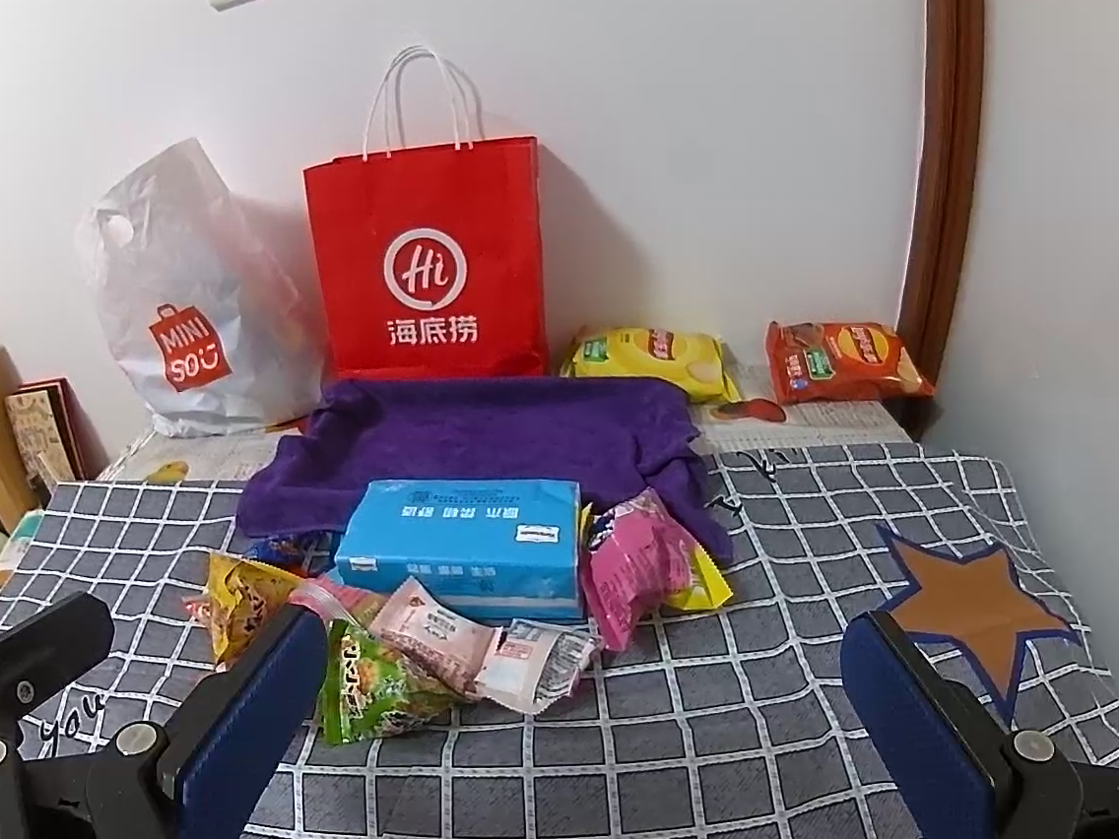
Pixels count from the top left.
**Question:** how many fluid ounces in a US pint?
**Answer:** 16 fl oz

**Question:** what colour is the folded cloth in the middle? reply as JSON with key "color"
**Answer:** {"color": "purple"}

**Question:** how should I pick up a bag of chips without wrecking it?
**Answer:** Grip lightly by the sealed edge, don't squeeze.

**Question:** Give me the direct distance from the yellow packet seen at 243,601 to the green packet seen at 371,684.
**Answer:** About 99 millimeters

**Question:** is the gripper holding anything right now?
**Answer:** No, there's nothing between the gripper's fingers.

**Question:** Would you mind estimating how wide the magenta packet seen at 637,566 is?
**Answer:** About 78 millimeters

